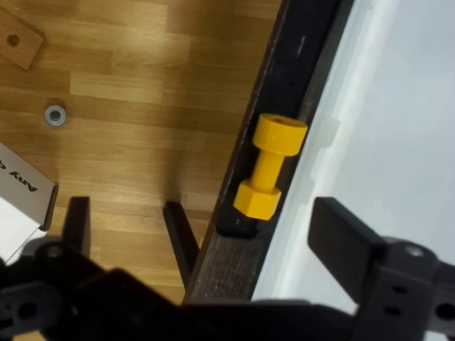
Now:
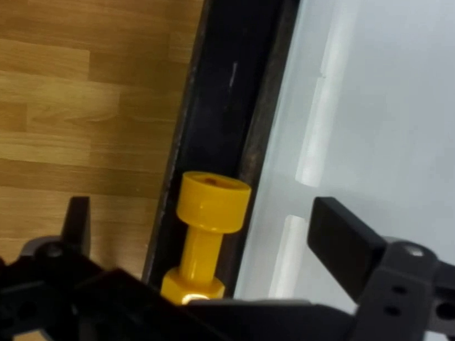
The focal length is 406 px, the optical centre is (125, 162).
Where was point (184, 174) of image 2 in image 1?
[260, 115]
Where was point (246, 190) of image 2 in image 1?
[304, 128]
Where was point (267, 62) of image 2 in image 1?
[327, 35]
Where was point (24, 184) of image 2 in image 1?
[108, 118]
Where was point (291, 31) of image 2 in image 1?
[348, 13]
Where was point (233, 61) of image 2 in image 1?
[302, 34]
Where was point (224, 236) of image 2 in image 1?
[285, 157]
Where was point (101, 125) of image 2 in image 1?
[173, 70]
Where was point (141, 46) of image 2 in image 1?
[211, 1]
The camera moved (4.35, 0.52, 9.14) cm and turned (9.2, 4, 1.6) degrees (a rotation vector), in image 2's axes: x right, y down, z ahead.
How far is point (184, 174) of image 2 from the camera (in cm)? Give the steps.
Same point in image 1: (260, 115)
Lens distortion: small
With the camera's turn undone = (260, 115) rotated by (-9.2, -4, -1.6) degrees = (228, 177)
Parallax in x = 228 − 184 = 44 px
Pixels from centre = 228 − 125 = 103 px
Depth = (focal length × move right − pixels from centre × move ahead) ÷ parallax = (406 × 4.35 − 103 × 9.14) ÷ 44 = (1766.1 − 941.42) ÷ 44 = 824.68 ÷ 44 = 18.7 cm
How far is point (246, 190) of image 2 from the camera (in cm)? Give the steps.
Same point in image 1: (304, 128)
Lens distortion: small
With the camera's turn undone = (304, 128) rotated by (-9.2, -4, -1.6) degrees = (271, 189)
Parallax in x = 271 − 246 = 25 px
Pixels from centre = 271 − 125 = 146 px
Depth = (focal length × move right − pixels from centre × move ahead) ÷ parallax = (406 × 4.35 − 146 × 9.14) ÷ 25 = (1766.1 − 1334.44) ÷ 25 = 431.66 ÷ 25 = 17.3 cm
